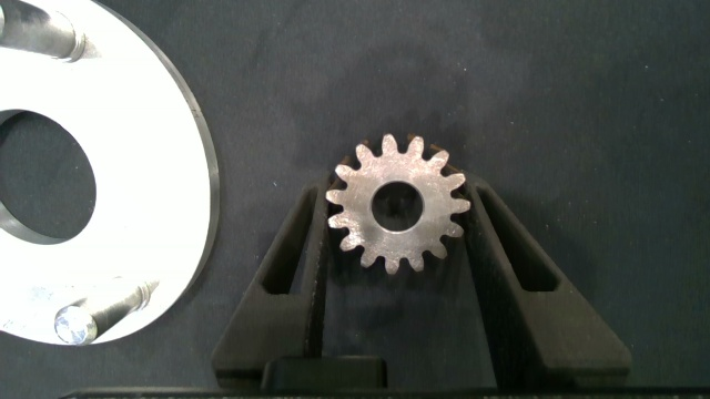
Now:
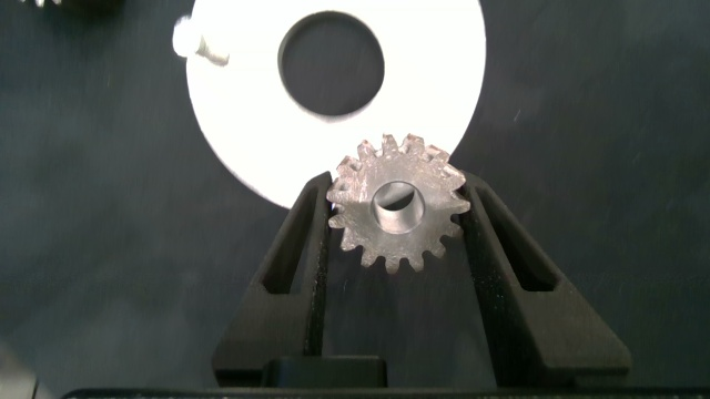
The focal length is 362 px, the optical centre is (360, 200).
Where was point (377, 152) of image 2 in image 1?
moved
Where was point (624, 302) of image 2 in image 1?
[481, 373]
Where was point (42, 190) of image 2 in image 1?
out of view
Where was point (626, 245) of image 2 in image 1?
[462, 308]
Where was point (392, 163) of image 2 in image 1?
moved
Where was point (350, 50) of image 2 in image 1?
[63, 151]
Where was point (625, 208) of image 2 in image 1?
[446, 265]
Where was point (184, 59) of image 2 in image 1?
out of view
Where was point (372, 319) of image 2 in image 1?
out of view
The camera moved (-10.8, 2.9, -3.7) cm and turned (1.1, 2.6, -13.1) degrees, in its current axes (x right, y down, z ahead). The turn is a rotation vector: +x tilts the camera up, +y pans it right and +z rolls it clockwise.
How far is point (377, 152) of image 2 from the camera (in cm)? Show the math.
In image 1: it moved, so can't triangulate
Depth ≈ 10.4 cm
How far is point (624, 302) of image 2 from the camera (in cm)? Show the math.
In image 1: (481, 373)
Lens distortion: small
Corrected for the turn = (481, 373) rotated by (-1.1, -2.6, 13.1) degrees = (421, 401)
Parallax in x = 421 - 624 = -203 px
Pixels from centre = 421 - 360 = 61 px
Depth = (focal length × move right - pixels from centre × move ahead) / parallax = (362 × (-10.8) - 61 × (-3.7)) / (-203) = (-3909.6 - (-225.7)) / (-203) = -3683.9 / (-203) = 18.1 cm
